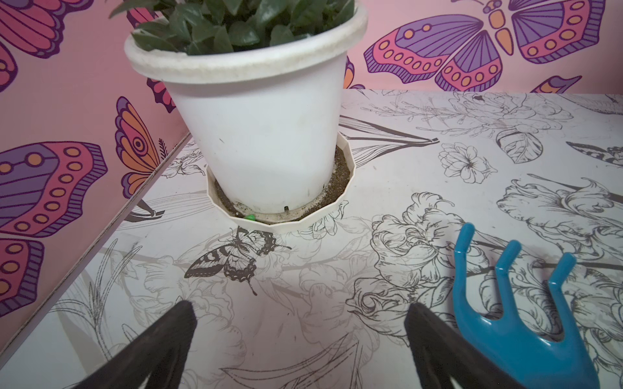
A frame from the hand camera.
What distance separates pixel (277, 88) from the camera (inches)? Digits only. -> 4.8
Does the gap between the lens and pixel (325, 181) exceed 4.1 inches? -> yep
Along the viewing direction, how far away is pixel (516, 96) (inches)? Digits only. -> 13.1
